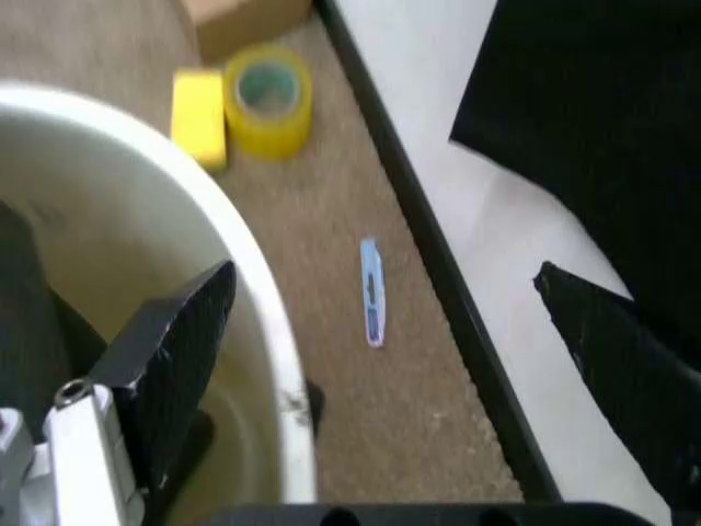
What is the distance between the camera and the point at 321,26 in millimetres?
606

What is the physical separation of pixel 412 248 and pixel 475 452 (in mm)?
202

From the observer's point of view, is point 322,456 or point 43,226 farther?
point 322,456

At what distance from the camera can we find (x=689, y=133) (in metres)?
0.166

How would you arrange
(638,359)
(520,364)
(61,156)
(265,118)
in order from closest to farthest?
(638,359), (61,156), (520,364), (265,118)

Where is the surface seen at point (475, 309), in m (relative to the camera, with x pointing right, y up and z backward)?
(0.150, -0.039, -0.410)

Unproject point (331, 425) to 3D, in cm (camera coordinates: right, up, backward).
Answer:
(-1.7, -13.3, -39.2)

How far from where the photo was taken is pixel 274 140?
0.480 meters

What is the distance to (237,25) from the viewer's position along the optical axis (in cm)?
53.3

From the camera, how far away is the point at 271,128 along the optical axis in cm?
47.1

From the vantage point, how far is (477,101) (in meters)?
0.238

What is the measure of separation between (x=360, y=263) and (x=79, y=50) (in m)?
0.479

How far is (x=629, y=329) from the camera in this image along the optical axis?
0.086 meters

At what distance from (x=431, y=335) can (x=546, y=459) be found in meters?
0.154

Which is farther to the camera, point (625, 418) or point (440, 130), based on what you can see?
point (440, 130)

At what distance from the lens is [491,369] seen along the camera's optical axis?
0.397m

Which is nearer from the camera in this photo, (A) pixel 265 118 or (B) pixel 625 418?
(B) pixel 625 418

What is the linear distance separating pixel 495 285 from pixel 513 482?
0.558 feet

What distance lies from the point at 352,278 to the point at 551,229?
9.21 inches

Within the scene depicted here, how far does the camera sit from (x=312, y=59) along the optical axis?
573 mm

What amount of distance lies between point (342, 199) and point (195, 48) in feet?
0.938

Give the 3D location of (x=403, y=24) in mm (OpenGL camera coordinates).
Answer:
(69, 216, -425)

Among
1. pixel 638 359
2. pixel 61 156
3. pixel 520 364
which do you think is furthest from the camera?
pixel 520 364
